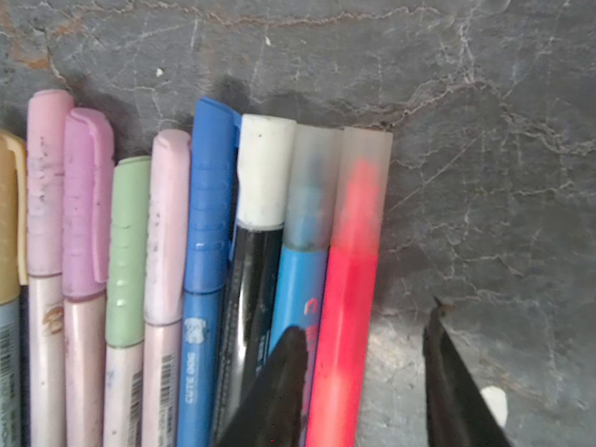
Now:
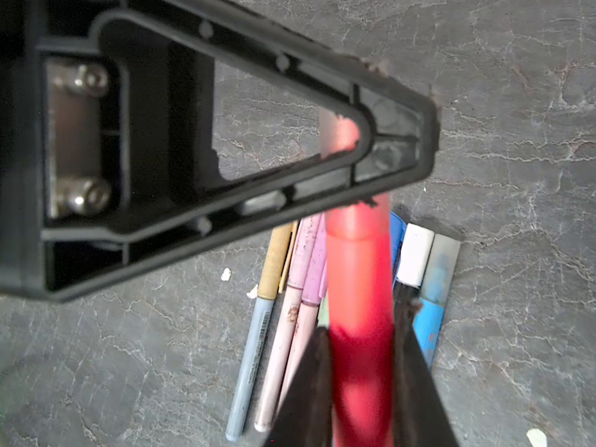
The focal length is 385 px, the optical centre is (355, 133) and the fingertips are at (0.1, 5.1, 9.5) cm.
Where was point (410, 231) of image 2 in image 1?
[249, 130]
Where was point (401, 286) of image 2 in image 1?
[248, 236]
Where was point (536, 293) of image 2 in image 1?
[479, 190]
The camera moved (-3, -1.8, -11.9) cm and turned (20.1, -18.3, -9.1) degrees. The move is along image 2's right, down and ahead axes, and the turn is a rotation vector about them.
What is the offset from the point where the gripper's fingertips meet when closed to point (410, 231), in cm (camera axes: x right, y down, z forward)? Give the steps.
Match in image 1: (249, 130)
Lens distortion: small
Corrected for the turn = (249, 130) rotated by (-20.1, 18.3, 9.1) degrees = (364, 261)
Parallax in x = 364 - 410 = -46 px
Pixels from centre = 364 - 355 = 9 px
Depth = (focal length × move right - pixels from centre × move ahead) / parallax = (385 × (-3) - 9 × (-11.9)) / (-46) = (-1155 - (-107.1)) / (-46) = -1047.9 / (-46) = 22.8 cm
Right of the camera ≈ 3.3 cm
Down from the camera ≈ 5.4 cm
From the fingertips = (right, down, depth) - fingertips = (3.3, 5.4, 22.8) - (0.1, 5.1, 9.5) = (3.2, 0.3, 13.3) cm
Between the fingers? no
